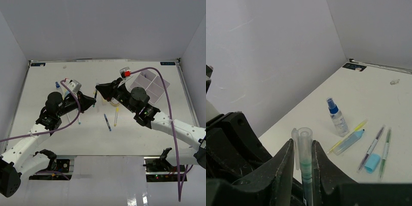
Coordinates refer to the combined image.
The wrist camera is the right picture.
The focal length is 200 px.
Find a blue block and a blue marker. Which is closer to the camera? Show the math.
Blue block: at (371, 163), depth ≈ 45.0 cm
Blue marker: at (352, 140), depth ≈ 52.7 cm
Compare the depths: 45.0 < 52.7
Closer to the camera: blue block
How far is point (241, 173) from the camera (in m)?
0.18
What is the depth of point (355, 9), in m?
0.66
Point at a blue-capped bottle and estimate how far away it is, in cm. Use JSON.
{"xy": [338, 117], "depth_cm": 52.1}
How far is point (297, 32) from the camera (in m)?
0.71
